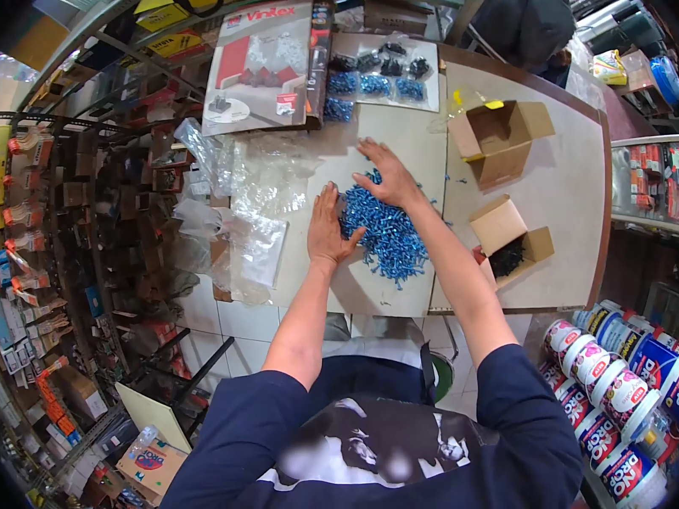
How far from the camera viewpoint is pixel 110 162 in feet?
3.429

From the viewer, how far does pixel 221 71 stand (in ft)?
1.369

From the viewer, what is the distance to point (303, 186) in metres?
0.537

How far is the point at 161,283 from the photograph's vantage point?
1390 mm

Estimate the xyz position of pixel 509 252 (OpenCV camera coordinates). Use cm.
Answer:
(35.9, -0.5, 46.7)

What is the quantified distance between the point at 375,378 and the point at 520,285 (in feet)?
1.437

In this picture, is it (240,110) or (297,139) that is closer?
(240,110)

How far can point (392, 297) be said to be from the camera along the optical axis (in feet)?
1.881

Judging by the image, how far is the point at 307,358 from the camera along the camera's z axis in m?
0.307

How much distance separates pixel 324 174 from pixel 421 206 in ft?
0.690

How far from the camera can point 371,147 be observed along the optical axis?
497 millimetres

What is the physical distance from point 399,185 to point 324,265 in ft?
0.683

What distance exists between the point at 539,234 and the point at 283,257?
1.862 feet

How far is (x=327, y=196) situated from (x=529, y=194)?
0.482 m

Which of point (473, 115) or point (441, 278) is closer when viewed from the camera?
point (441, 278)

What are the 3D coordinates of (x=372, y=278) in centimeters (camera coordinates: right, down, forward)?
(7.2, 5.2, 56.6)

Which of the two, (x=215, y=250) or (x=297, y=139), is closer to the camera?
(x=297, y=139)

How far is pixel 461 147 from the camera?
0.388 metres

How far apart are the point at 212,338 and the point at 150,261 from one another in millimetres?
653

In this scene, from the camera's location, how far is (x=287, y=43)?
37.6 cm

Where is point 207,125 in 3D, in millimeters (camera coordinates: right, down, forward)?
(-256, -248, 412)
